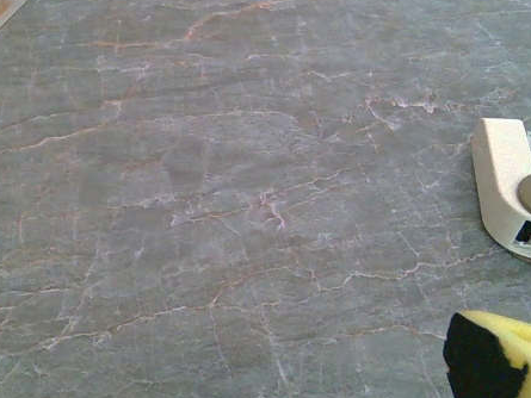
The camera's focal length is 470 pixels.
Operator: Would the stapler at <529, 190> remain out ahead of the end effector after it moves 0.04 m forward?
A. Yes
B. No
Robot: A. Yes
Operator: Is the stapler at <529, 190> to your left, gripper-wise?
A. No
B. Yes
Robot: A. No
